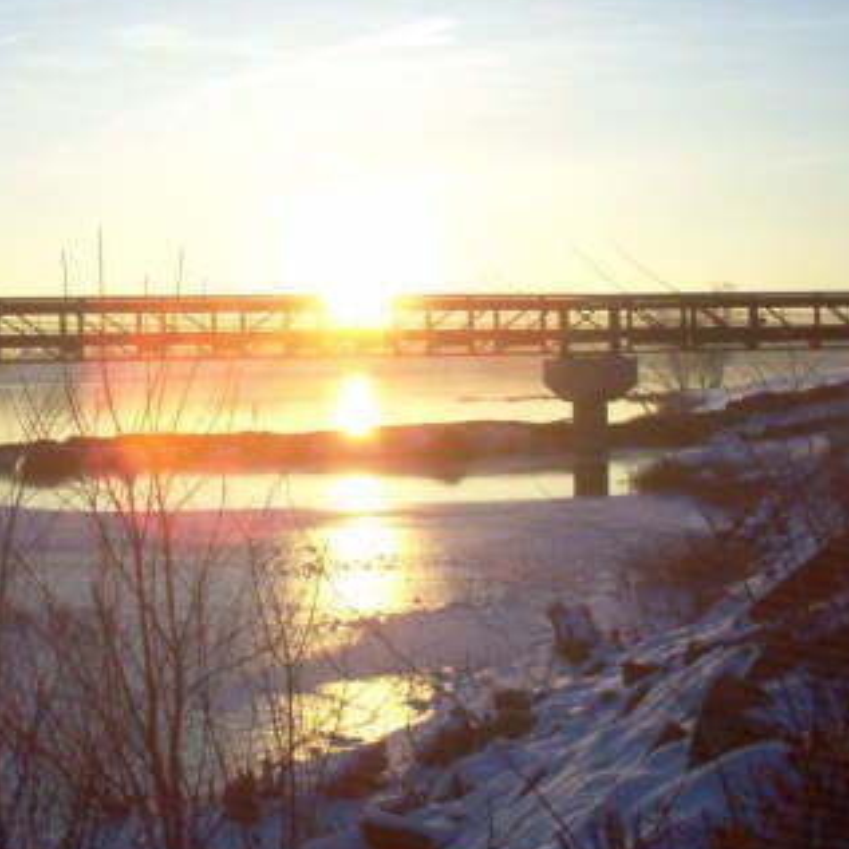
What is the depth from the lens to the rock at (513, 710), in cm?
815.6
